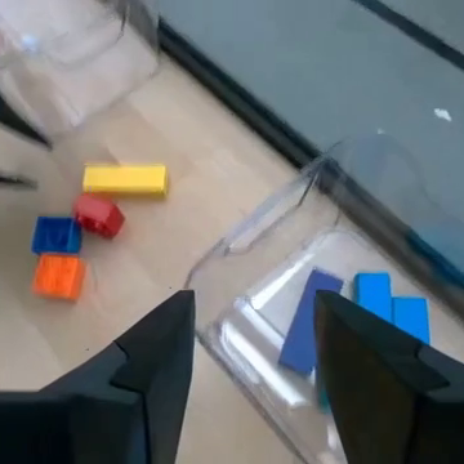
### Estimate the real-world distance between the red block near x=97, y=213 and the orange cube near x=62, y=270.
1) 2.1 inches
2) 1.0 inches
1

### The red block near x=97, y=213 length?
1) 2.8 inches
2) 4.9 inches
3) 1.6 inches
3

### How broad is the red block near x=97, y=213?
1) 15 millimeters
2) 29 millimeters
2

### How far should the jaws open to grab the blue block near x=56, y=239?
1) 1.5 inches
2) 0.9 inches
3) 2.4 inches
1

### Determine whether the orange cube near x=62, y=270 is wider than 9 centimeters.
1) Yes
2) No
2

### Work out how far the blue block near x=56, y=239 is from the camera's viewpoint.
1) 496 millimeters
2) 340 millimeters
2

